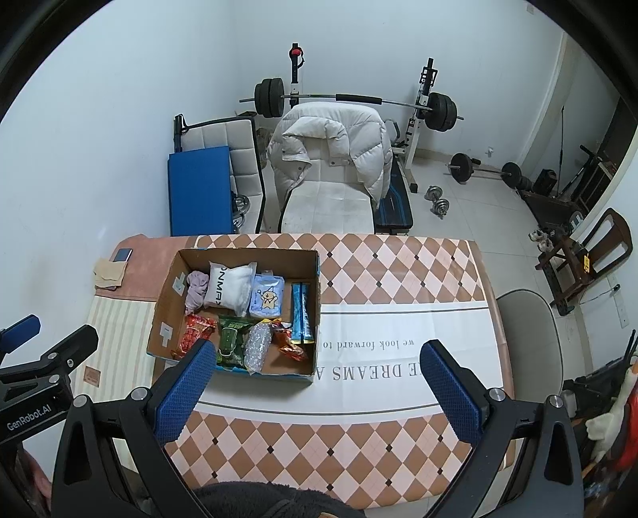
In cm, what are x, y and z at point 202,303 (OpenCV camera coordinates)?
(-26.2, 7.5, 51.1)

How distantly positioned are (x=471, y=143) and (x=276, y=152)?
2.07m

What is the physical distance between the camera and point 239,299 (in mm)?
504

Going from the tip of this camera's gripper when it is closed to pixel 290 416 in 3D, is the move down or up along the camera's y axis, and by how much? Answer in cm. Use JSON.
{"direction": "down", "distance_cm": 25.3}

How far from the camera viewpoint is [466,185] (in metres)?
1.96

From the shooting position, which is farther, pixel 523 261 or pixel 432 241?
pixel 523 261

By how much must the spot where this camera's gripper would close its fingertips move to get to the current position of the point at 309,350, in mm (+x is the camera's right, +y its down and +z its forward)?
(-18, 120, 332)

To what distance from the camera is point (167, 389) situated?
7.2 cm

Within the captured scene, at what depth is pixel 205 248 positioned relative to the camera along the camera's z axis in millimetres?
497

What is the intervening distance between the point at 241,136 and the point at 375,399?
1.09 metres

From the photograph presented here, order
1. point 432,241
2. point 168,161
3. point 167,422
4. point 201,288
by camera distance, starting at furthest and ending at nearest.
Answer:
1. point 168,161
2. point 432,241
3. point 201,288
4. point 167,422

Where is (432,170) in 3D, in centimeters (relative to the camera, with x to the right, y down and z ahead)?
(110.2, -96.2, 204.3)

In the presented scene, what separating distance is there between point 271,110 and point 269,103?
5.8 cm

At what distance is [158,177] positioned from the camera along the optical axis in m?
0.84

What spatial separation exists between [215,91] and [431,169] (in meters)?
1.98

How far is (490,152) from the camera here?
192.4cm

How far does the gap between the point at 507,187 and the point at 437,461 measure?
113.85 inches

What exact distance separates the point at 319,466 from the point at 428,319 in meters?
0.40

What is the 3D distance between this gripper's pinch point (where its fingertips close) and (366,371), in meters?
0.40

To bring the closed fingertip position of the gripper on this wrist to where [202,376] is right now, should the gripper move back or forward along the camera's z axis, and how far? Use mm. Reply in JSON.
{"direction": "back", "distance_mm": 32}

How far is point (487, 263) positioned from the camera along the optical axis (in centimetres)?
148.1

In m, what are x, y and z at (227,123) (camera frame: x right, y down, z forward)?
(-0.399, -0.650, 0.895)

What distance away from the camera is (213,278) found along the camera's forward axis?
1.637ft

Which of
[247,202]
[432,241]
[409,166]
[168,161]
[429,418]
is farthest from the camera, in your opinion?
[409,166]

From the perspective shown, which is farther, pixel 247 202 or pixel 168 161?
pixel 247 202

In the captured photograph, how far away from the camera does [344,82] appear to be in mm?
1557
